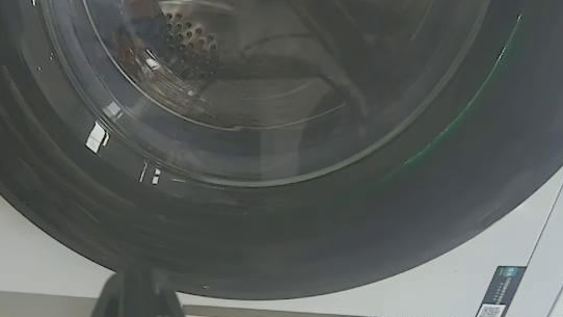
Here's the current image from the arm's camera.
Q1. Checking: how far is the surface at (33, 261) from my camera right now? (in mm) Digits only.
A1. 420

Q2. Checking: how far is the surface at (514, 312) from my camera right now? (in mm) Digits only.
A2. 481

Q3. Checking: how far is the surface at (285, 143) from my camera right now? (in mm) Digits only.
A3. 390

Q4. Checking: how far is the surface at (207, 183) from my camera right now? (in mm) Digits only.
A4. 384

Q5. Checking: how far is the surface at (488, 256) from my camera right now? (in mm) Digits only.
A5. 446

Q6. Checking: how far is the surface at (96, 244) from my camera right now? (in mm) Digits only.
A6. 368

